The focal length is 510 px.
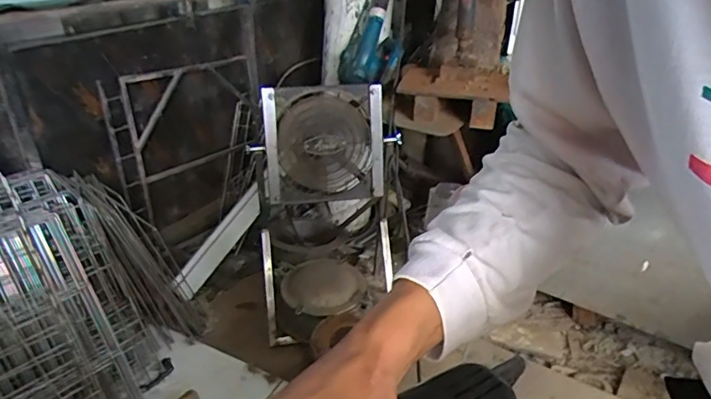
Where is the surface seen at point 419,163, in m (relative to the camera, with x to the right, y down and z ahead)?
(0.250, -0.142, 1.988)

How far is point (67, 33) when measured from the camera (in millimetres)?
1145

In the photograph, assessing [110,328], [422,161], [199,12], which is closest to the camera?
[110,328]

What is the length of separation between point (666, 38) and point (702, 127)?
3.8cm

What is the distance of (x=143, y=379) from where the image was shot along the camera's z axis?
119.4cm

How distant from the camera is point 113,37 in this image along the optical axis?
1.24m

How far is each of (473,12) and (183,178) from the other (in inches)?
37.56

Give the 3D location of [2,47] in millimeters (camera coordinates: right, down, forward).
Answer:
(-715, -309, 1034)

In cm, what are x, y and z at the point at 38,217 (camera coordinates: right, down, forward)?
(-64.8, 3.7, 104.0)

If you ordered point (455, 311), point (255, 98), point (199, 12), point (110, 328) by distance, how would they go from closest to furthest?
point (455, 311) < point (110, 328) < point (199, 12) < point (255, 98)

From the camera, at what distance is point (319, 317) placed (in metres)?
1.31

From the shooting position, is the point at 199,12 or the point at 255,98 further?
the point at 255,98

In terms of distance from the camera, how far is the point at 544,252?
34.8 centimetres

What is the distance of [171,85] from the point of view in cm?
142.6

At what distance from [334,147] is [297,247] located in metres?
0.46

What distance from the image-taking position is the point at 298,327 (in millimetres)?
1311

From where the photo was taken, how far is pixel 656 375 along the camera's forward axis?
4.267 ft

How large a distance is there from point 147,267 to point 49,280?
0.29 m

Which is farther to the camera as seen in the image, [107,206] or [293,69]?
[293,69]

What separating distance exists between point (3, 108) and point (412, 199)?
1.39 metres

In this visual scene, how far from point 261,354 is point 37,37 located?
0.90 m

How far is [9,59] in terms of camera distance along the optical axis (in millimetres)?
1052

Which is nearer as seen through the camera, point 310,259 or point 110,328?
point 110,328
